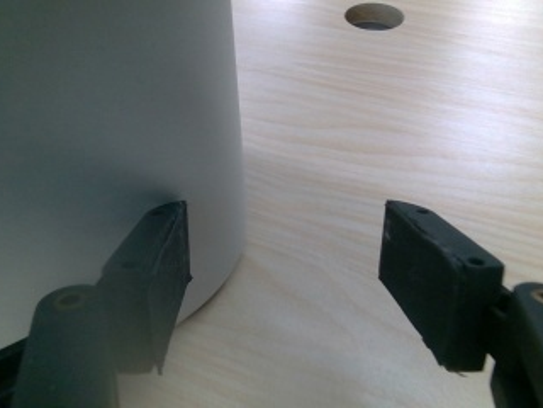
Question: From this vantage point, how far off is the spot seen at 65,128 (m)? A rough figure will do.
Answer: 0.08 m

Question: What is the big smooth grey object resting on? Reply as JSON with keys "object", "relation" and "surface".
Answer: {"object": "big smooth grey object", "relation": "on", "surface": "light wood-grain surface"}

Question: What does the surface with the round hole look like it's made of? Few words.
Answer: Pale wood or wood-effect laminate

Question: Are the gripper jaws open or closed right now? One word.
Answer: Open

Question: How much distance separates the camera from the spot at 406,92 (m)? A rough figure will do.
Answer: 0.26 m

Question: Please tell me the depth of the spot at 51,96 as seen from the camera. Measure in m. A rough figure will do.
Answer: 0.07 m

Question: Camera-to-spot at 260,378 range (m)? A rough figure will do.
Answer: 0.15 m

